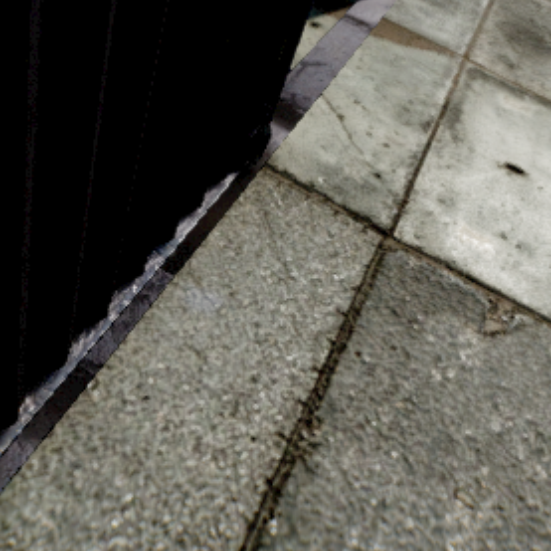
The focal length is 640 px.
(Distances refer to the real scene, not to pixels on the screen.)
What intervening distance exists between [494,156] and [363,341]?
12.4 feet

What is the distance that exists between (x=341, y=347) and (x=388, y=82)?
14.6 ft

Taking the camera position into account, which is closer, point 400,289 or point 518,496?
point 518,496

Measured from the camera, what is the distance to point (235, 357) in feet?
16.8

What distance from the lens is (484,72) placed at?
30.6 feet

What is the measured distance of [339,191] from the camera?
666cm

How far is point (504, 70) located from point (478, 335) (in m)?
5.49

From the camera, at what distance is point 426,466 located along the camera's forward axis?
502cm

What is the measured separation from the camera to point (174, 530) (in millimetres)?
4266

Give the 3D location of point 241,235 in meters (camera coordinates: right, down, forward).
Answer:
(-0.30, -0.40, 5.90)

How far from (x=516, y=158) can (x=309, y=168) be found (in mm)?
3074

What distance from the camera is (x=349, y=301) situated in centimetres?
578

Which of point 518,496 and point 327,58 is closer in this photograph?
point 518,496

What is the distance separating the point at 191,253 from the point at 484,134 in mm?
4705

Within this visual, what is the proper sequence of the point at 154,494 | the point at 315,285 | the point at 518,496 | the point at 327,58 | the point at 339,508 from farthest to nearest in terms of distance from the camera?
the point at 327,58 > the point at 315,285 > the point at 518,496 > the point at 339,508 > the point at 154,494

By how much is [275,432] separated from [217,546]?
0.85 m

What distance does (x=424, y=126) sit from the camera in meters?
7.92

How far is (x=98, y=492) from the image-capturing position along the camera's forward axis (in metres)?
4.27

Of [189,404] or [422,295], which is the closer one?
[189,404]

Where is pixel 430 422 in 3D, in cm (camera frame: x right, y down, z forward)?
(124, 112, 526)

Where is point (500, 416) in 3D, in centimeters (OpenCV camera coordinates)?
(188, 113, 548)

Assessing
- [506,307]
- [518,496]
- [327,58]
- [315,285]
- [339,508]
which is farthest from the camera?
[327,58]

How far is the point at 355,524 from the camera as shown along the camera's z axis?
15.1 ft
